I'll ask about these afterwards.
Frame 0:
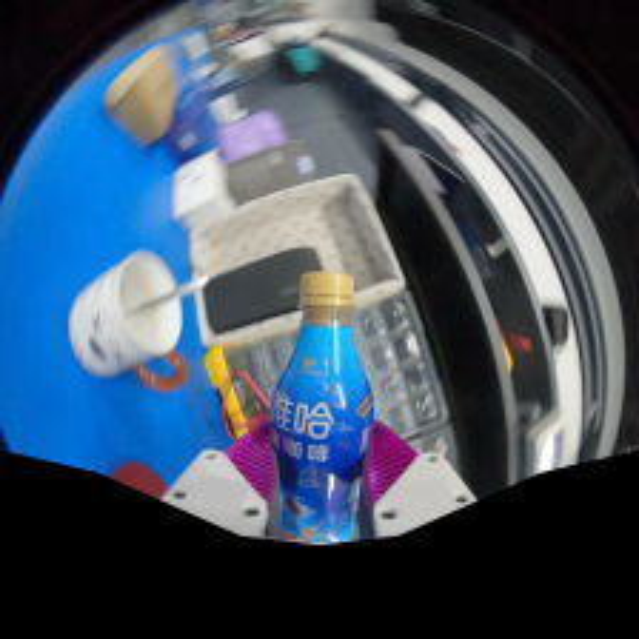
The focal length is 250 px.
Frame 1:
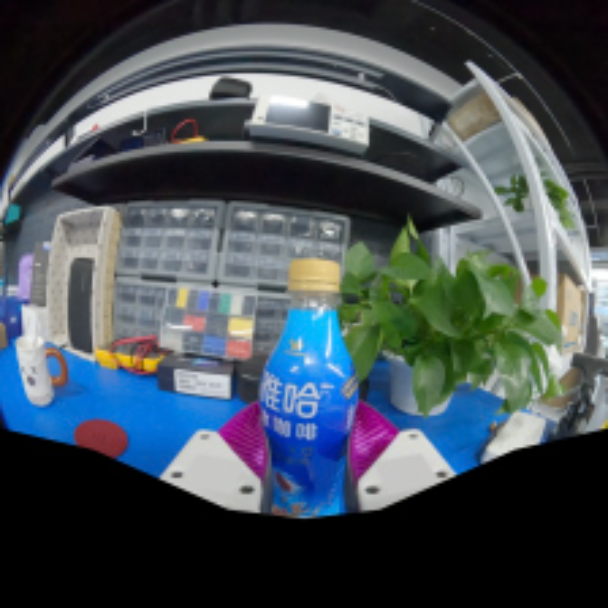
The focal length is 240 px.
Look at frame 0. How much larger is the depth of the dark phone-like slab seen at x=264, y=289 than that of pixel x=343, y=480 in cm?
29.7 centimeters

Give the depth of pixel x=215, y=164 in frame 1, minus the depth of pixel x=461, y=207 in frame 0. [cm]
-16.6 centimeters

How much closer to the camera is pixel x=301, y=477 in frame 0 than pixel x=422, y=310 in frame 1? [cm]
10.0 centimeters

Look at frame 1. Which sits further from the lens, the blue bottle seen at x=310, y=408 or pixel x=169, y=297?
pixel x=169, y=297

